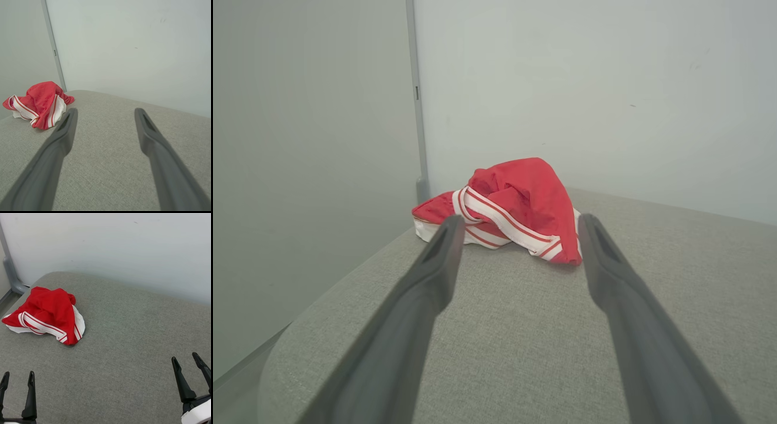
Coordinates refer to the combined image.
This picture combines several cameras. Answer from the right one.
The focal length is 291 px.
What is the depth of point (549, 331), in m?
0.266
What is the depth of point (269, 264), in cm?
54.0
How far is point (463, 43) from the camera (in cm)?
74.0
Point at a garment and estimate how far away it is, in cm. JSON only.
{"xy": [509, 209], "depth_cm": 34.8}
